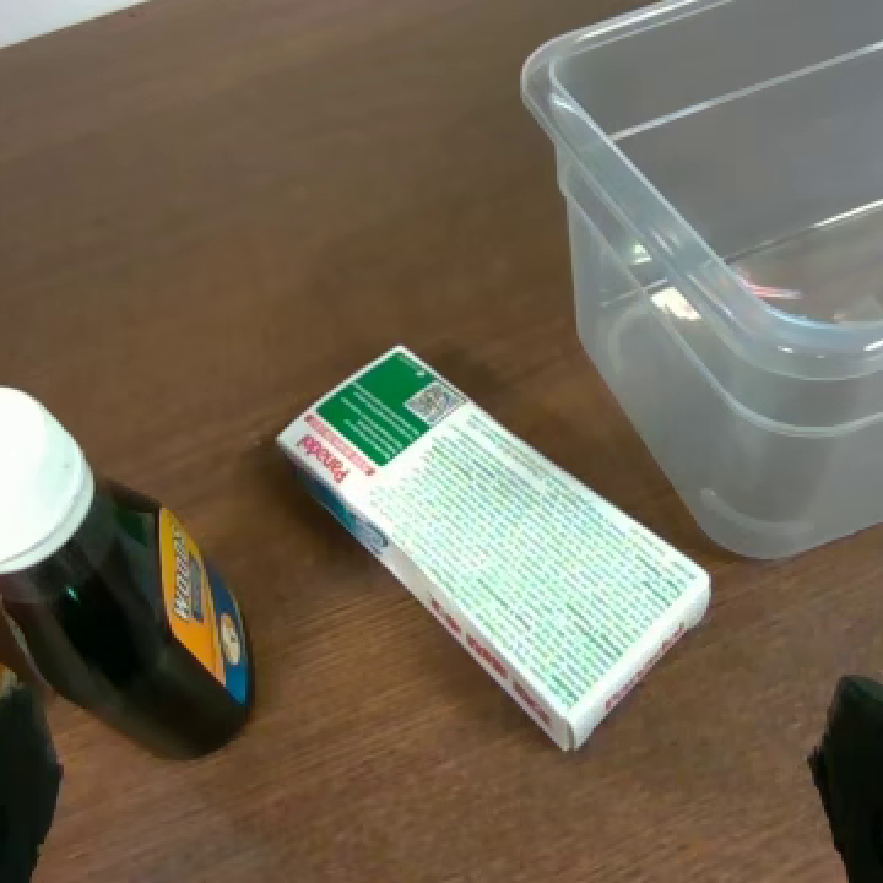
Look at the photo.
Prompt: Based on the image, should the gripper go left or right to approach the bottle @ (123, 611)?
A. right
B. left
Response: B

Prompt: OK, so which way does the box @ (558, 589) need to be slid to line up with the gripper, left or right in this view?
A. right
B. left
Response: B

